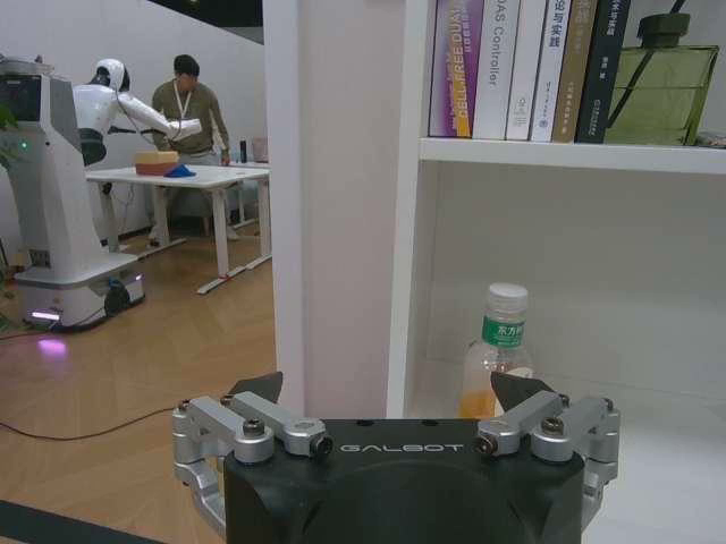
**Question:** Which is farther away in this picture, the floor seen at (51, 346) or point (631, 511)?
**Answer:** the floor seen at (51, 346)

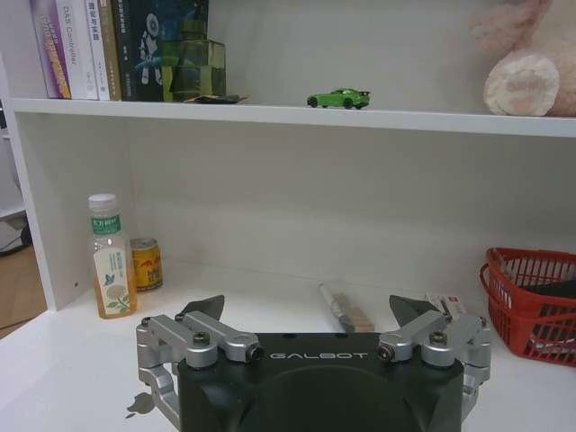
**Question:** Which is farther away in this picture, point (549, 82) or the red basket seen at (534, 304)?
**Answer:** the red basket seen at (534, 304)

